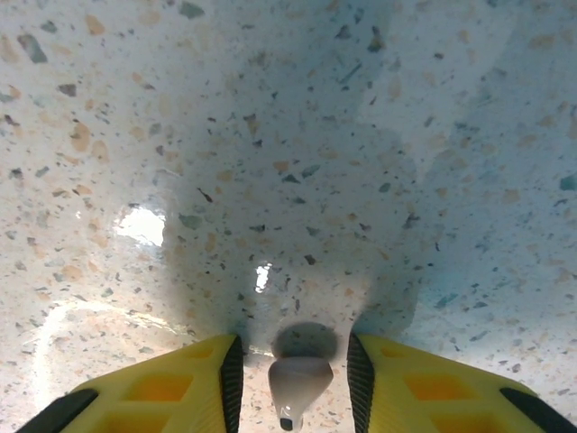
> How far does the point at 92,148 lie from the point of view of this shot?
approximately 6.8 cm
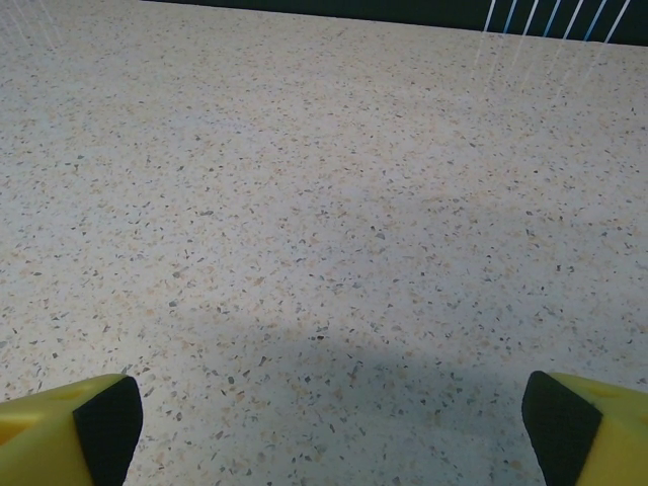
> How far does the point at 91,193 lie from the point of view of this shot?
approximately 24.3 cm
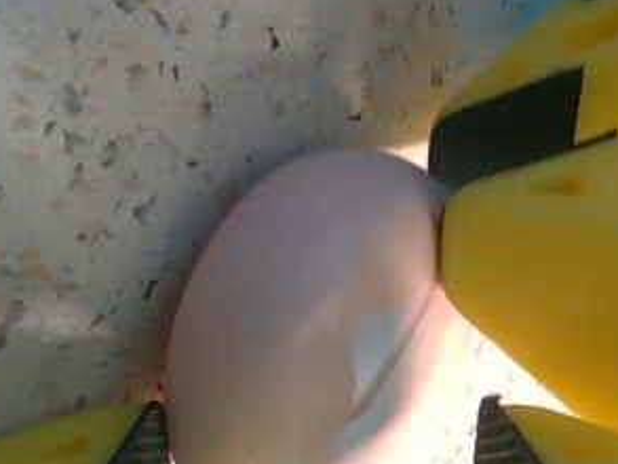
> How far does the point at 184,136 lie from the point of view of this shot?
approximately 9.0 cm
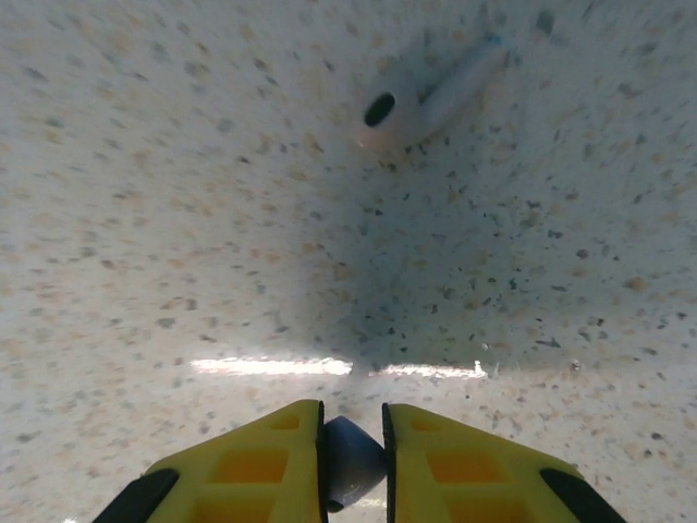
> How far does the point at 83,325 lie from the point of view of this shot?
approximately 11.7 cm
